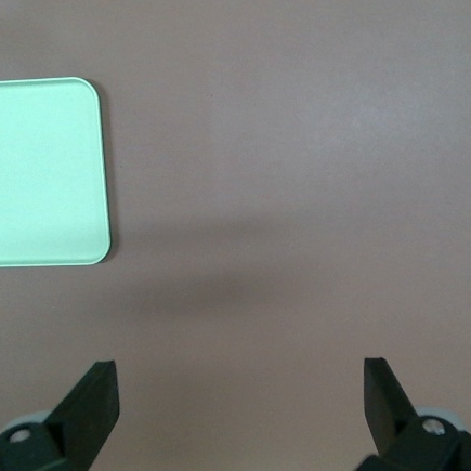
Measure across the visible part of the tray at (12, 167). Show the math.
Actual size: about 26.7 cm
Edges: (10, 82), (15, 266)
Size in pixels = sqrt((15 - 10)^2 + (266 - 82)^2) = 184 px
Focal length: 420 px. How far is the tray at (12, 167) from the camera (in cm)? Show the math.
Depth = focal length * actual size / size in pixels = 420 * 26.7 / 184 = 60.9 cm
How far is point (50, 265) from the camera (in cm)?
62.1
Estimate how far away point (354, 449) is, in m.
0.63
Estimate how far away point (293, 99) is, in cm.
57.4
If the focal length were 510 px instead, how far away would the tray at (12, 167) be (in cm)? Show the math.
Depth = focal length * actual size / size in pixels = 510 * 26.7 / 184 = 74.0 cm
